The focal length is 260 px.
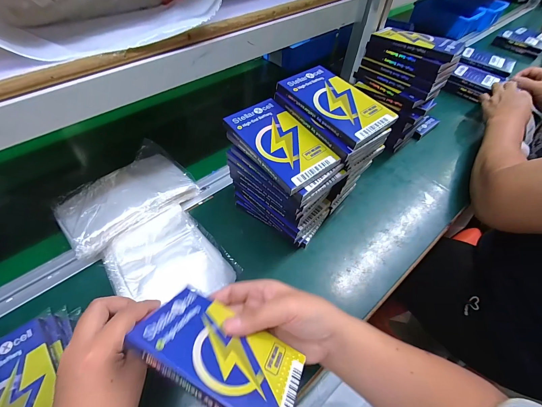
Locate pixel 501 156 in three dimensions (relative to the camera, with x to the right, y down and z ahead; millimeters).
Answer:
(372, -75, 420)

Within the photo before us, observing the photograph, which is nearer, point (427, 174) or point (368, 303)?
point (368, 303)

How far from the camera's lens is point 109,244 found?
36.0 cm

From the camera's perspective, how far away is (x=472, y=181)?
1.431 feet

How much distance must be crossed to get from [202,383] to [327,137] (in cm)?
26.4

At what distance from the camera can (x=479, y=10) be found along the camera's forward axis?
2.864ft

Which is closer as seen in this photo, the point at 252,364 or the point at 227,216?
the point at 252,364

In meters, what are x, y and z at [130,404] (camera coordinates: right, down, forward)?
(-0.114, 0.163, 0.211)

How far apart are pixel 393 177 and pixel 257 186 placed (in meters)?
0.282

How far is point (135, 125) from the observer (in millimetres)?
600

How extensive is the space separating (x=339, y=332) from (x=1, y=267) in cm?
46.7

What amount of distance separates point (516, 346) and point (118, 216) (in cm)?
67.0

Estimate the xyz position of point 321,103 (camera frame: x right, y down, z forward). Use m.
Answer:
(0.061, -0.120, 0.313)

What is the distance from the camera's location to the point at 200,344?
0.208 meters

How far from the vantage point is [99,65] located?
265mm

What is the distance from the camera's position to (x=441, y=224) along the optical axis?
1.402 feet

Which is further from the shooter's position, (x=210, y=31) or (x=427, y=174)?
(x=427, y=174)

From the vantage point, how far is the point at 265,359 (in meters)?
0.219

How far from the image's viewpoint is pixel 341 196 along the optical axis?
425 mm

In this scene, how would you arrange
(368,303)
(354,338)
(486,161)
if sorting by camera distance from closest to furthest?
(354,338) < (368,303) < (486,161)

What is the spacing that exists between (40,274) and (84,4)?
350 mm

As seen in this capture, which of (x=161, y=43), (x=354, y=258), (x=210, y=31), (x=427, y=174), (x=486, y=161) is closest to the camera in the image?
(x=161, y=43)

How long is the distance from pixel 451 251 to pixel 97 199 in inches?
28.77
